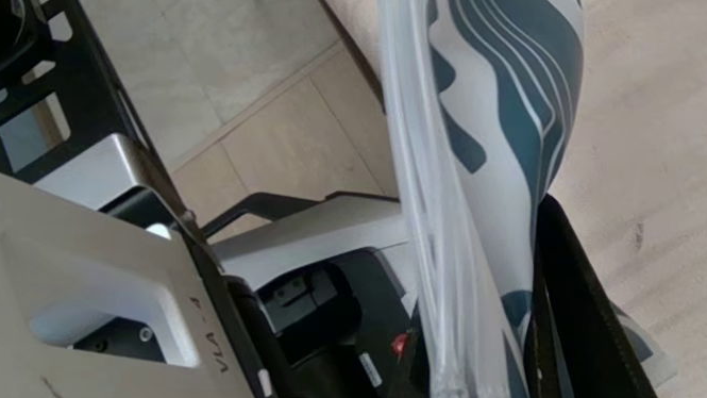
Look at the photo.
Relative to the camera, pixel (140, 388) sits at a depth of 367 millimeters.
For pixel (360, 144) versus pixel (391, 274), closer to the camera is pixel (391, 274).
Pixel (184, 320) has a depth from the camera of 463 millimeters.
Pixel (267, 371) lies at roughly 540 millimeters from the camera.
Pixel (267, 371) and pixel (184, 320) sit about 104 millimeters from each other.
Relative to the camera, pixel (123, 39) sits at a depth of 1477 millimeters.
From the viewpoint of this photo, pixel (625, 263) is 248 millimeters away.
